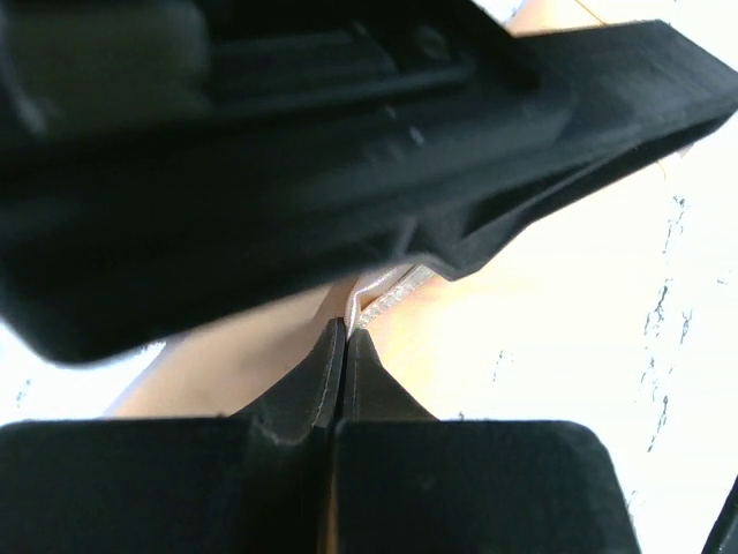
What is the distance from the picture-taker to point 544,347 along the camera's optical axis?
0.195 m

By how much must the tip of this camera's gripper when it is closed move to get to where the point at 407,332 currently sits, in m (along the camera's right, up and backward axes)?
(0.020, -0.001, -0.027)

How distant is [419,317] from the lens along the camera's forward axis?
17.7 centimetres

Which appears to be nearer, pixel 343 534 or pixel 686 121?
pixel 343 534

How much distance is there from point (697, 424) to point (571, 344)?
9.4 cm

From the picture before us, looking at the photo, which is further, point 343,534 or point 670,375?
point 670,375

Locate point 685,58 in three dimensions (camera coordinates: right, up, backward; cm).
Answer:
(5.2, 3.7, -7.4)

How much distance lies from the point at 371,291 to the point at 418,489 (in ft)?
0.370

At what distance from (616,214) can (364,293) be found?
0.402ft

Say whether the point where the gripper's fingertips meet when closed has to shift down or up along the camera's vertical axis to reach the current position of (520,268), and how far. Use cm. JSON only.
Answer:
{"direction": "up", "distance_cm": 2.5}

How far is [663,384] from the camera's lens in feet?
0.710

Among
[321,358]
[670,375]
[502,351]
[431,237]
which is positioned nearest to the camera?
[431,237]

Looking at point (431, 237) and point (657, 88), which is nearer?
point (657, 88)

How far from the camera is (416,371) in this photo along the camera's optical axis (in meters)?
0.181

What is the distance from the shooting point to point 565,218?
0.186 metres

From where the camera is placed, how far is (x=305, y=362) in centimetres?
10.9

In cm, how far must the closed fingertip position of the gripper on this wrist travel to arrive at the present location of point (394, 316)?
3.0

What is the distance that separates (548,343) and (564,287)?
0.025 m

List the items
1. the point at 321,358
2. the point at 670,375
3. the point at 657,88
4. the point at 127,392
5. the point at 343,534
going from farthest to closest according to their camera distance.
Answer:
the point at 670,375, the point at 127,392, the point at 321,358, the point at 657,88, the point at 343,534

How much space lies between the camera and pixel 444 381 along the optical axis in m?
0.185

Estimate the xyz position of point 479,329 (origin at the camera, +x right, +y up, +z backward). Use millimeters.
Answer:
(44, -19, -184)

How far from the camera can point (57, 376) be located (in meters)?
0.147

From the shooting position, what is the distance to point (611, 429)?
21.3 centimetres

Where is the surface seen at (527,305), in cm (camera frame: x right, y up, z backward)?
(6.5, -0.9, -18.8)

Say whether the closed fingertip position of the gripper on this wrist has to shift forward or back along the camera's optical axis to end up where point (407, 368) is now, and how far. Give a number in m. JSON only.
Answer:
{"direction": "forward", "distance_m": 0.030}

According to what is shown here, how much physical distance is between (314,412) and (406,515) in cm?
5.3
